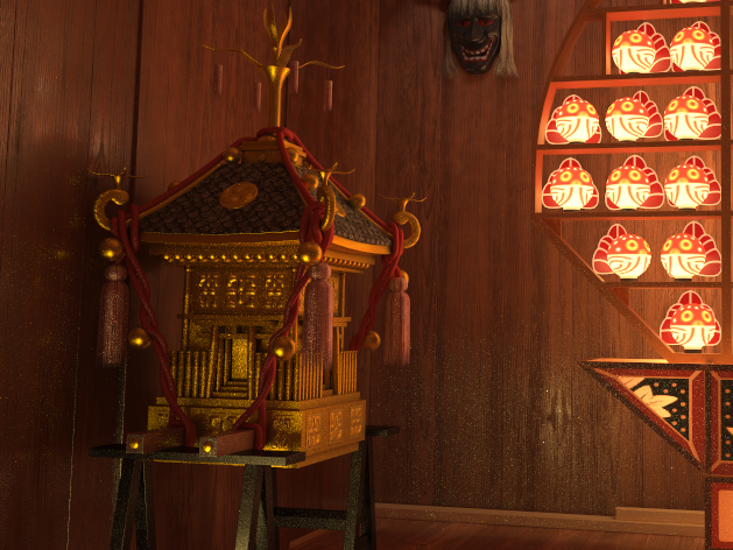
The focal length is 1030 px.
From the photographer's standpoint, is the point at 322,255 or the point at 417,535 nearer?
the point at 322,255

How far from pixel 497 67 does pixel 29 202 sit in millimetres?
2150

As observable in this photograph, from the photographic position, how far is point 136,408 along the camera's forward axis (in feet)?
8.63

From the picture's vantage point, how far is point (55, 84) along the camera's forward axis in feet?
7.70

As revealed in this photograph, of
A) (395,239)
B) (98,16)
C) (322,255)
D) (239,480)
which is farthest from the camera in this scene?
(239,480)

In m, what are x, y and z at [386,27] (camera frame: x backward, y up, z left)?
(-4.15, 1.00, -0.08)

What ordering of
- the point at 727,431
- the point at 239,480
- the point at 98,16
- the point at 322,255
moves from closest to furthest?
the point at 322,255 → the point at 98,16 → the point at 727,431 → the point at 239,480

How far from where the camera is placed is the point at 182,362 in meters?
2.48

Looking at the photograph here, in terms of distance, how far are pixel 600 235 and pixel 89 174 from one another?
2.00 meters

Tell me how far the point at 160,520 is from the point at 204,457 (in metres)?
0.59

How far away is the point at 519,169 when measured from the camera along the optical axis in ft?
12.8

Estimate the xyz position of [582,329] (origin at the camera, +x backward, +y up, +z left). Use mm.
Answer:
(-3798, -205, -803)

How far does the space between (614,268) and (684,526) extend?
1.01 metres

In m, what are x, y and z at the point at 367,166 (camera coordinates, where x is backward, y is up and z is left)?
(-4.05, 0.43, -0.01)

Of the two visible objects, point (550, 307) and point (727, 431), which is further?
point (550, 307)

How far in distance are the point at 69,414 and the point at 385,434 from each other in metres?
0.77

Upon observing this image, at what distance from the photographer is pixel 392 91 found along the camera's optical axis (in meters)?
4.12

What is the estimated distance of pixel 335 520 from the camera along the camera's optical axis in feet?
9.04

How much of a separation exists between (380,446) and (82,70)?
2.11m

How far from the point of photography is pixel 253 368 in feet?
7.91

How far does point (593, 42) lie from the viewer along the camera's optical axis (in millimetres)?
3836

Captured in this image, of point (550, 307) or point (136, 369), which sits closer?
point (136, 369)

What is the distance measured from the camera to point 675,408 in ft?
9.64
